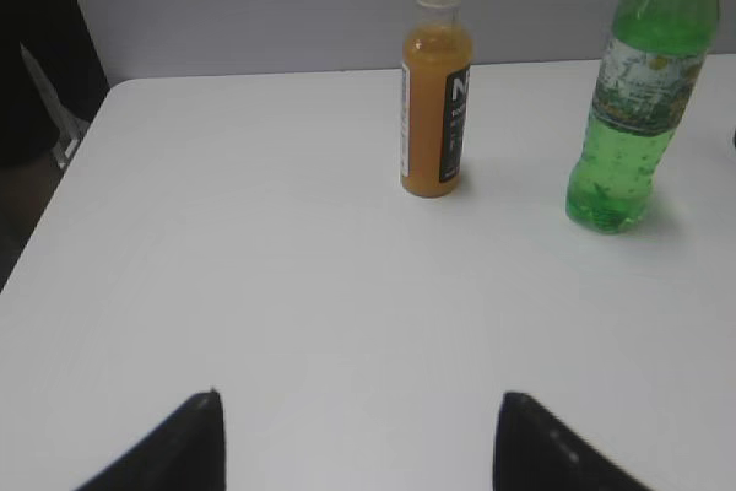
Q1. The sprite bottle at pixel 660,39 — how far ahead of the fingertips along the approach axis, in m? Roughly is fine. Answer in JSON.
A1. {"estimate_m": 0.27}

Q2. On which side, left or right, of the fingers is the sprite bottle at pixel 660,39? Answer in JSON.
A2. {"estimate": "right"}

